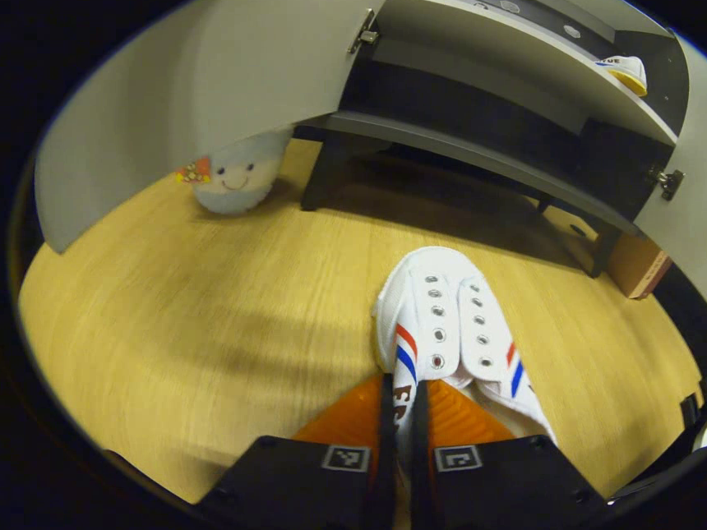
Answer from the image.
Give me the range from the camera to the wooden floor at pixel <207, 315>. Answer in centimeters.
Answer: 18.3 cm.
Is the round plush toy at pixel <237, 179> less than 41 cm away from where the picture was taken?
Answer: Yes.
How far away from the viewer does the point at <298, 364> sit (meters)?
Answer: 0.170 m.
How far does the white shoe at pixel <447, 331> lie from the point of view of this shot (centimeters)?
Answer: 14.9 cm.
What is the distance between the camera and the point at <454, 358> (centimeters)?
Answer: 13.4 cm.
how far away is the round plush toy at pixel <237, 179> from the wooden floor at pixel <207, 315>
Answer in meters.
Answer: 0.155 m.
